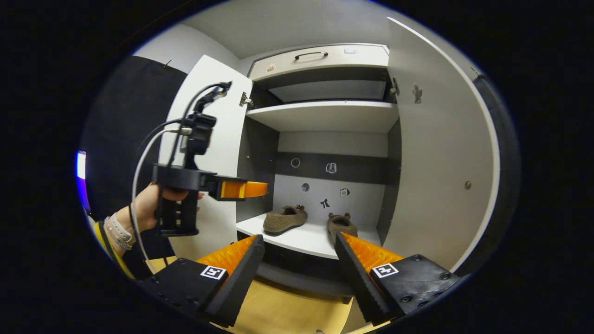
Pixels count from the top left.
Prompt: The point at (344, 165) is how far from the camera? (Unit: centimeters)
Response: 59.0

Prompt: Could you work out the distance between the point at (400, 104) and the point at (299, 160)? (Unit: centimeters)
Response: 49.4

Prompt: How far is the point at (299, 160) beyond the point at (400, 104) as seen from the camera? (Unit: centimeters)
Response: 41.1

Prompt: How far does the point at (308, 135) sit from the point at (344, 165)? (Unit: centimeters)
Response: 22.6

Prompt: What distance separates the point at (259, 73) from the camera? (Unit: centimeters)
Response: 46.1

Prompt: How far away from the viewer does the point at (308, 135) sit? (Unit: centimeters)
Response: 66.0

Prompt: Along the viewing direction, how far away is the point at (327, 195)? (Unit: centimeters)
Response: 61.1

Prompt: The point at (330, 209) — depth? (Unit: centimeters)
Response: 60.3

